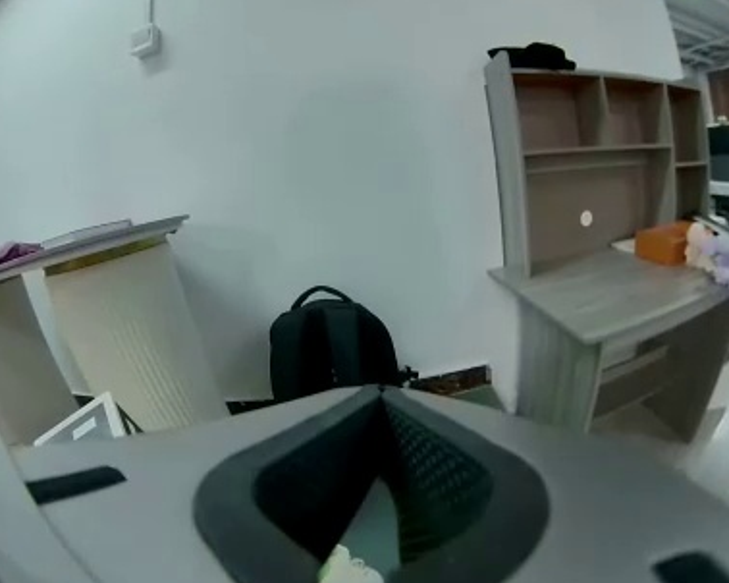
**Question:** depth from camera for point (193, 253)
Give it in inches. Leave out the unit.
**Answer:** 32.2

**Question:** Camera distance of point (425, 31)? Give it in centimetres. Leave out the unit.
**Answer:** 60.0

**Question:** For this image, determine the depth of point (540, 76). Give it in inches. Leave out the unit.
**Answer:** 21.7

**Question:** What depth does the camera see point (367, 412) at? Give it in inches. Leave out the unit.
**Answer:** 4.0

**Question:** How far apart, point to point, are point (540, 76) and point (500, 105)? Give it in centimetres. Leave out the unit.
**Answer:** 13.9

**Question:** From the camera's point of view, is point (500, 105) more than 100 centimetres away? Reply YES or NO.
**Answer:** NO

